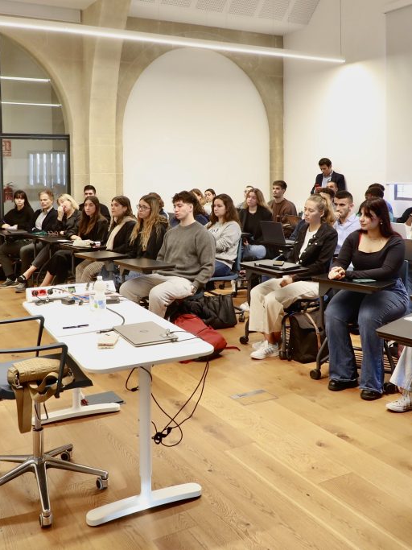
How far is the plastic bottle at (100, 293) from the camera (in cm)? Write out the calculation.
Edge pixels: (99, 277), (99, 308)
True span ≈ 17.6 cm
Apparent span = 308 - 277 = 31 px
Focal length ≈ 660 px
Depth = focal length * true span / apparent span = 660 * 17.6 / 31 = 374.7 cm
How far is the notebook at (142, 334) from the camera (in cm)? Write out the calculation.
Edge pixels: (113, 327), (177, 338)
True span ≈ 29.9 cm
Apparent span = sqrt((177 - 113)^2 + (338 - 327)^2) = 65 px
Depth = focal length * true span / apparent span = 660 * 29.9 / 65 = 303.6 cm
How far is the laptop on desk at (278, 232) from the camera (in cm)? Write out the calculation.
Edge pixels: (261, 241), (293, 241)
True span ≈ 34.3 cm
Apparent span = 293 - 261 = 32 px
Depth = focal length * true span / apparent span = 660 * 34.3 / 32 = 707.4 cm
